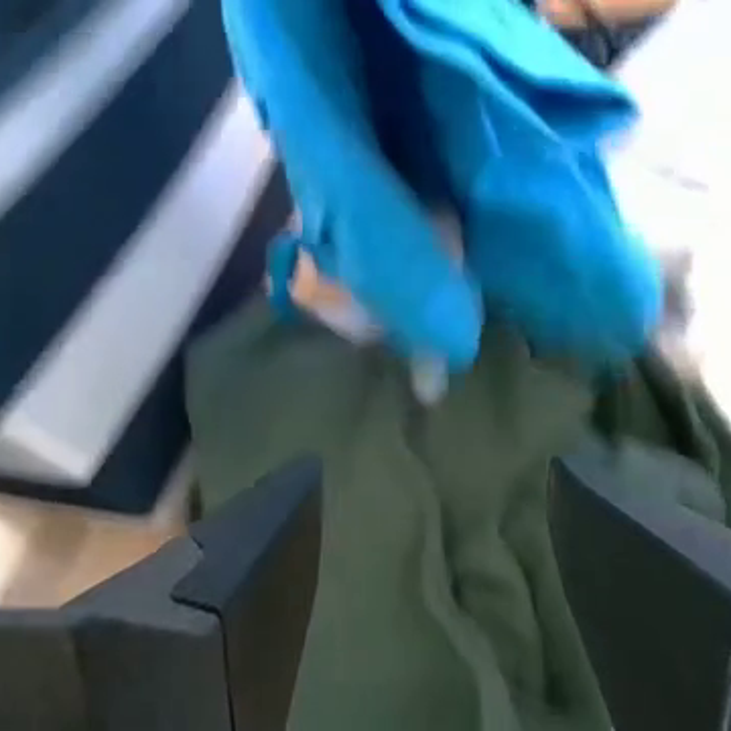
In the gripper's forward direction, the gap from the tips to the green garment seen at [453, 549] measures 0.115 m.
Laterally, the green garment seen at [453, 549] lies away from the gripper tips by 0.026 m to the right.
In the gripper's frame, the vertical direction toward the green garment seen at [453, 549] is down.
